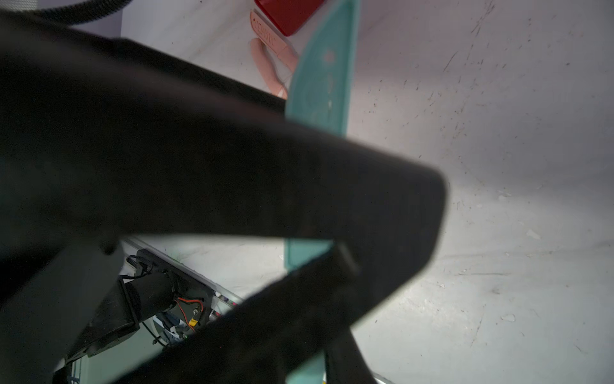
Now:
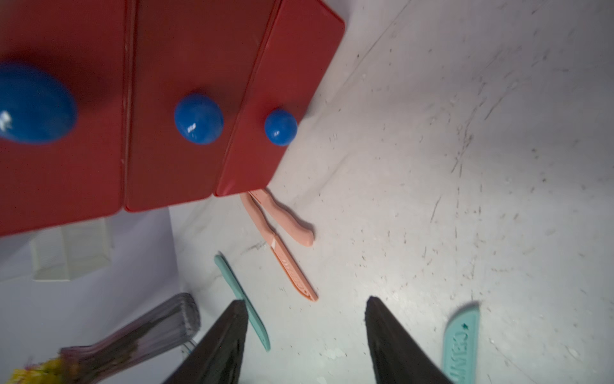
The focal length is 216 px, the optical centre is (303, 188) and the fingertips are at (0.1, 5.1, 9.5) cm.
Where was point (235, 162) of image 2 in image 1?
out of view
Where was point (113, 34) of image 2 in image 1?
out of view
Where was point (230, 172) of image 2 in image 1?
out of view
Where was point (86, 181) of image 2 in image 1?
out of view
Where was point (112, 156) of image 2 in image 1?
out of view
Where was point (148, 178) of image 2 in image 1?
out of view
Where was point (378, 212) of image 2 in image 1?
[401, 64]
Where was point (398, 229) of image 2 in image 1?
[414, 78]
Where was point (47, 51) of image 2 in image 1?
out of view
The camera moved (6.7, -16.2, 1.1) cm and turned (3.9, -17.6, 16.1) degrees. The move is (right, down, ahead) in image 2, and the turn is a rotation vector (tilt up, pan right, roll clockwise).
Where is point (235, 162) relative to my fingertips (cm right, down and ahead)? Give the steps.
Same point in image 1: out of view, so can't triangulate
Depth ~ 21.5 cm
Right of the camera ~ -6.7 cm
Down from the camera ~ -2.4 cm
Offset = (right, down, depth) - fingertips = (-6.7, -2.4, 21.5) - (0.1, 5.1, 9.5) = (-6.8, -7.5, 12.0) cm
Between the fingers? no
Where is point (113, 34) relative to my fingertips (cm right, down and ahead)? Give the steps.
Same point in image 1: out of view, so can't triangulate
Depth ~ 10.9 cm
Right of the camera ~ -9.6 cm
Down from the camera ~ -7.3 cm
Offset = (right, down, depth) - fingertips = (-9.6, -7.3, 10.9) - (0.1, 5.1, 9.5) = (-9.7, -12.4, 1.4) cm
Between the fingers? no
